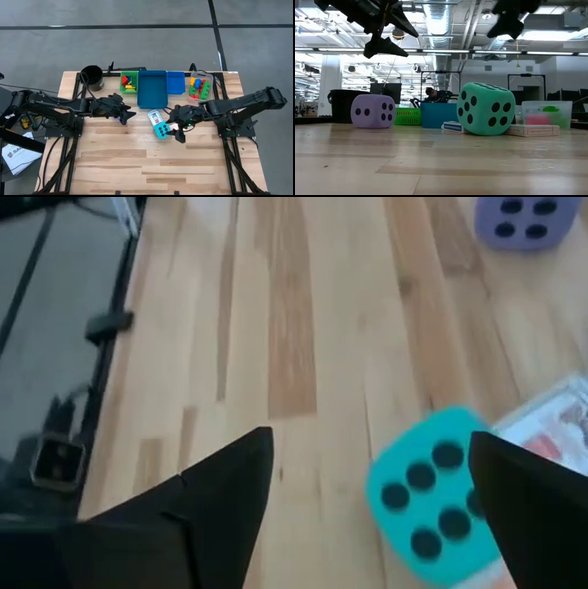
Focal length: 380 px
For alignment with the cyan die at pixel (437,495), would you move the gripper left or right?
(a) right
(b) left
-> a
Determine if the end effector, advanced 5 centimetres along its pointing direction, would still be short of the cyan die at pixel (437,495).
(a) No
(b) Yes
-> b
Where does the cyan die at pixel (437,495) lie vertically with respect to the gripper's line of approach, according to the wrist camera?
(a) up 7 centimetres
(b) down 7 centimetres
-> b
